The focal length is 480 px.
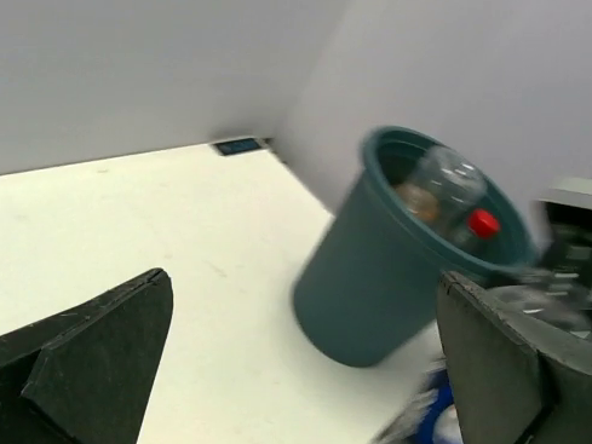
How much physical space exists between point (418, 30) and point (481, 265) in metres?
0.45

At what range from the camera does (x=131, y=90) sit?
60.9 cm

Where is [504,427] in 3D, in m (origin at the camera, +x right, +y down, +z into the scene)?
(0.042, 0.041, 0.092)

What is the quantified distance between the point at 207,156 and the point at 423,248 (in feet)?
1.43

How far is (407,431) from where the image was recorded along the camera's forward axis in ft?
0.70

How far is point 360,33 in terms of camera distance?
0.80 metres

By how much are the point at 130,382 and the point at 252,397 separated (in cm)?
42.3

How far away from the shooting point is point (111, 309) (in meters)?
0.11

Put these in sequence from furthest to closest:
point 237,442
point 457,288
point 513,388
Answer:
point 237,442
point 457,288
point 513,388

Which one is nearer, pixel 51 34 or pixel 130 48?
pixel 51 34

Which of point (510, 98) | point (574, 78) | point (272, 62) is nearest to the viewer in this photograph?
point (574, 78)

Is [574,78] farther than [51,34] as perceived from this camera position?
Yes

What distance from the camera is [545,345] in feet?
0.27

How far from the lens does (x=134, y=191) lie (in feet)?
2.11

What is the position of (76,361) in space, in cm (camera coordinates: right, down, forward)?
(-4.3, 2.7, 9.4)

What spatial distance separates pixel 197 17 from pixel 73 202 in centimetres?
27.3

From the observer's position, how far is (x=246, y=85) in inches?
30.01

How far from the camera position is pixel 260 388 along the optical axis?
20.73 inches

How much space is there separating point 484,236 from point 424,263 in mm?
144

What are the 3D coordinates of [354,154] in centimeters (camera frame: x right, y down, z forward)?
(10.6, -12.3, 86.3)

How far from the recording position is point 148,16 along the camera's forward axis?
1.791ft

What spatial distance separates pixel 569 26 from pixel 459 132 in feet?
0.66
